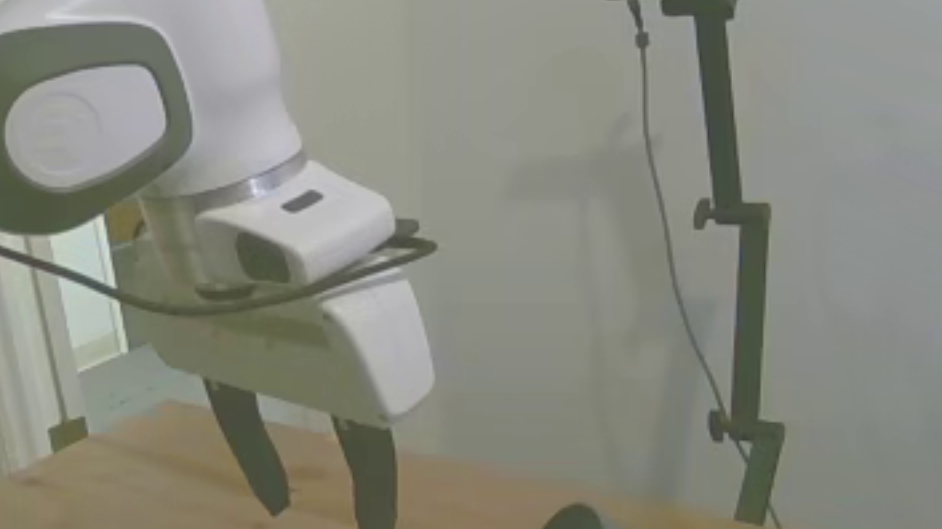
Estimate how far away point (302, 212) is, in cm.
48.9
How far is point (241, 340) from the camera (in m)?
0.555
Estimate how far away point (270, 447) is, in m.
0.627
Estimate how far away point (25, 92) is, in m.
0.419
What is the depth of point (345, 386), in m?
0.505
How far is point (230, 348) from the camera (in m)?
0.566
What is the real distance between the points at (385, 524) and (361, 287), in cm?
15.8
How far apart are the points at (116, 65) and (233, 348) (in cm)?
18.4
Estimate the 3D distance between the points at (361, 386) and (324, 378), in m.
0.027
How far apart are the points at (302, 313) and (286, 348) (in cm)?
2.7
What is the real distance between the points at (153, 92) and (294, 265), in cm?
9.7
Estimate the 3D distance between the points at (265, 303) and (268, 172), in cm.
6.8
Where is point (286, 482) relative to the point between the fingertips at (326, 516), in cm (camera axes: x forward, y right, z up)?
3.1, -2.4, 1.4
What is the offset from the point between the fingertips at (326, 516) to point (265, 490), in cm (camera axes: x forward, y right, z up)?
2.0, -3.7, 1.2
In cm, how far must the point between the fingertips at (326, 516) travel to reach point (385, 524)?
4.9
